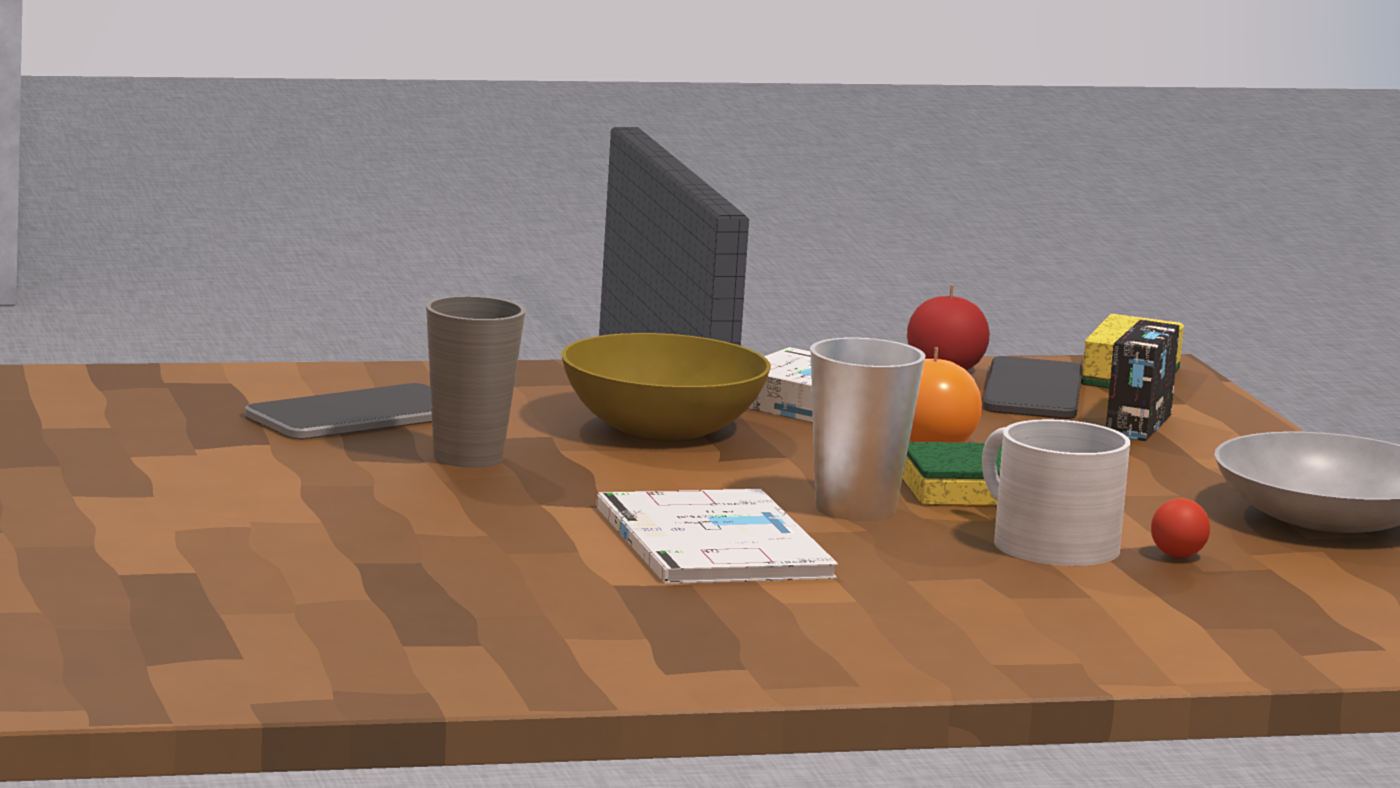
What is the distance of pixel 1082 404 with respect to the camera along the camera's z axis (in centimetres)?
320.5

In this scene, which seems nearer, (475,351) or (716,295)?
(475,351)

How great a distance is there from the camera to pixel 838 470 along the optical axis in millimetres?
2858

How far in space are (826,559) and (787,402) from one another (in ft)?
1.262

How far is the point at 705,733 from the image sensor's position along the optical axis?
2475 millimetres

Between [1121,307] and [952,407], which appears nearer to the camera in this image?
[952,407]

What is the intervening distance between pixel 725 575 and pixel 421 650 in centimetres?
25.6

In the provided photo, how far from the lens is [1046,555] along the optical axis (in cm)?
279.7

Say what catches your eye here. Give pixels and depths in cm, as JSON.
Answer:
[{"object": "bowl", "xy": [1316, 479], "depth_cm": 300.1}]

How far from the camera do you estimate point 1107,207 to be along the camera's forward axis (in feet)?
22.794

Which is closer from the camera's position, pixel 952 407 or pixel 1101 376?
pixel 952 407

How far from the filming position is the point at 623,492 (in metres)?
2.862

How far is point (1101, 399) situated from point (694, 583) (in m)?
0.614

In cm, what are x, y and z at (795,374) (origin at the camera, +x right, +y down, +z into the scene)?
(7.1, -1.4, 312.5)

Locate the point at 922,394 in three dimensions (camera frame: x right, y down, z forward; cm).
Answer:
(15.9, 0.0, 301.2)

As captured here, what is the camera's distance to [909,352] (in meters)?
2.886

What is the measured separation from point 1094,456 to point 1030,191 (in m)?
4.279

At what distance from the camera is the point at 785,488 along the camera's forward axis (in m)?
2.933
